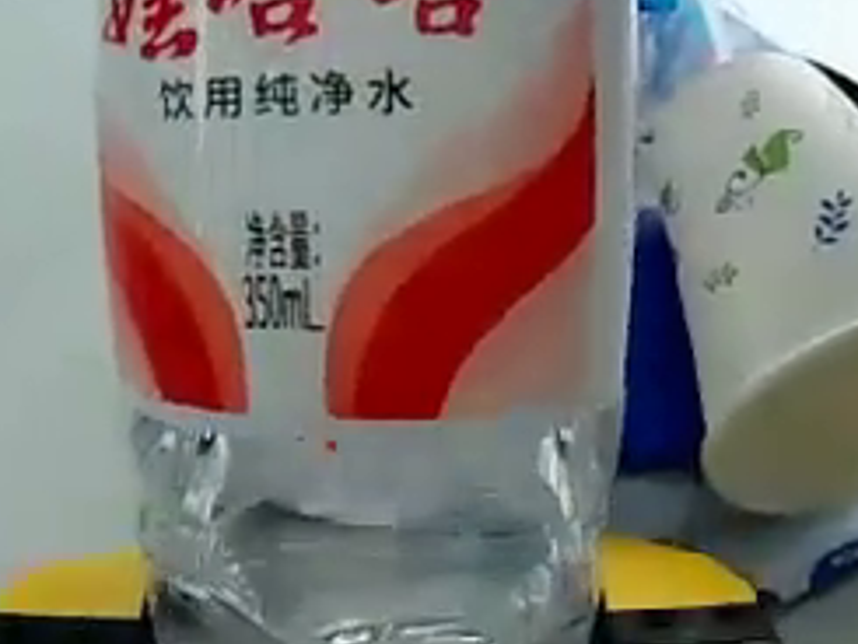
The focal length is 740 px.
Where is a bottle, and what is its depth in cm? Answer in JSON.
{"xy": [362, 85], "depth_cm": 5.7}
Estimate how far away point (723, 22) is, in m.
0.18
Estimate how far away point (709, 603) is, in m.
0.08
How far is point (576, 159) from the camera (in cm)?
6.2
